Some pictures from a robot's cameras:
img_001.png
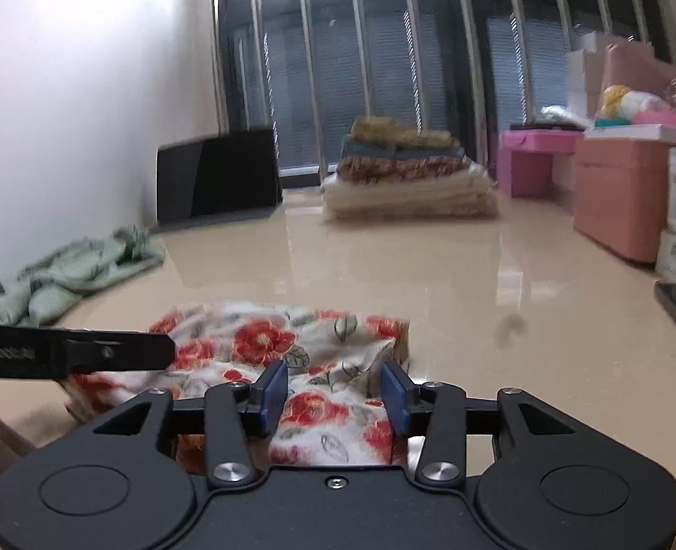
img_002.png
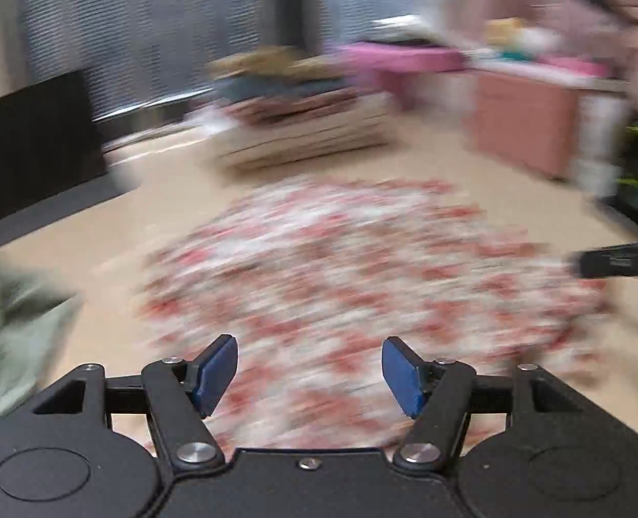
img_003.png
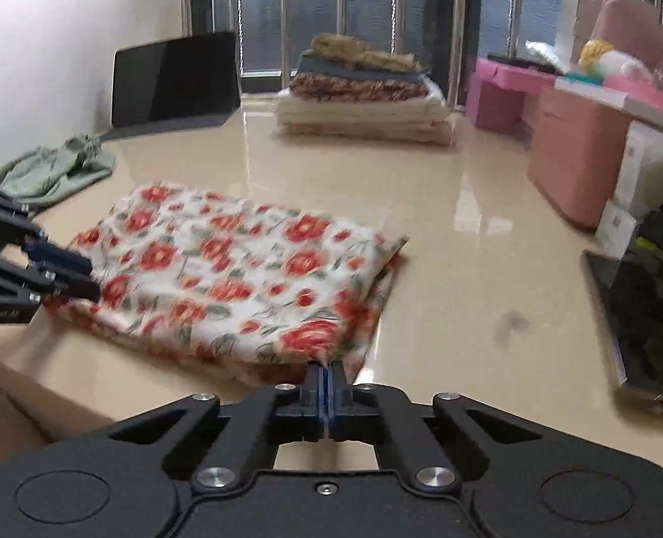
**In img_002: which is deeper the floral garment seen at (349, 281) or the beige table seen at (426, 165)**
The beige table, by depth.

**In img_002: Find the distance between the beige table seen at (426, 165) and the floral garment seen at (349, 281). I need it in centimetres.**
Looks like 26.3 cm.

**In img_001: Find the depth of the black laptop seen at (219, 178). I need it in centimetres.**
The black laptop seen at (219, 178) sits about 73.0 cm away.

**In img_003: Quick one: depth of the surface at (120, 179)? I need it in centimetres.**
I'd say 38.3 cm.

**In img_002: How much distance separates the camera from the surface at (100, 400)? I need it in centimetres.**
Its depth is about 7.4 cm.

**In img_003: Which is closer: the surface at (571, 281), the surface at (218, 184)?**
the surface at (571, 281)

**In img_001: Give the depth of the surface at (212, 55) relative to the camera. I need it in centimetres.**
Depth: 85.8 cm.

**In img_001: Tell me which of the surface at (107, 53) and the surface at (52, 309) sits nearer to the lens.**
the surface at (52, 309)

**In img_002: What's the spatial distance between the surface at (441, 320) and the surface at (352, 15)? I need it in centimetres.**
roughly 83.0 cm

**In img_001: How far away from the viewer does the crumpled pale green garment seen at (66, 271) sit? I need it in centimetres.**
Depth: 36.0 cm.

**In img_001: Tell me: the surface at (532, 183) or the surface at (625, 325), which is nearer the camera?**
The surface at (625, 325) is in front.

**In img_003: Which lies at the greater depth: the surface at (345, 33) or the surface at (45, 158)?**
I think the surface at (345, 33).

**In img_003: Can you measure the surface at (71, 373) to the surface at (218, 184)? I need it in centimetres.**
Roughly 24.6 cm in a straight line.

